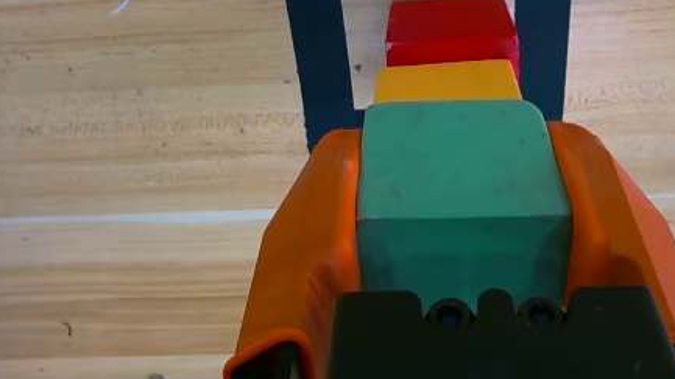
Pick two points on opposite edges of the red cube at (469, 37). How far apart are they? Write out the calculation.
Actual size ≈ 3.9 cm
Edges: (387, 37), (516, 37)
Size in pixels = 516 - 387 = 129 px
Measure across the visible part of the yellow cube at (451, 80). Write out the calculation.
Actual size ≈ 3.7 cm
Edges: (377, 83), (516, 79)
Size in pixels = √((516 - 377)² + (83 - 79)²) = 139 px
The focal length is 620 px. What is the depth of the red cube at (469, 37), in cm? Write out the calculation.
Depth = focal length × actual size / size in pixels = 620 × 3.9 / 129 = 18.7 cm
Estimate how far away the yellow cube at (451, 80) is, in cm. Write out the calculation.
Depth = focal length × actual size / size in pixels = 620 × 3.7 / 139 = 16.5 cm
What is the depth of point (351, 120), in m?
0.244
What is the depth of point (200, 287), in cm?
28.9
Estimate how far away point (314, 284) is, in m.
0.096
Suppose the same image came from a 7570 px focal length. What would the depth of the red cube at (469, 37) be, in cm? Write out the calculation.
Depth = focal length × actual size / size in pixels = 7570 × 3.9 / 129 = 228.9 cm
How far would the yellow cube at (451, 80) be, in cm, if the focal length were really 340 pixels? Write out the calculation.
Depth = focal length × actual size / size in pixels = 340 × 3.7 / 139 = 9.1 cm
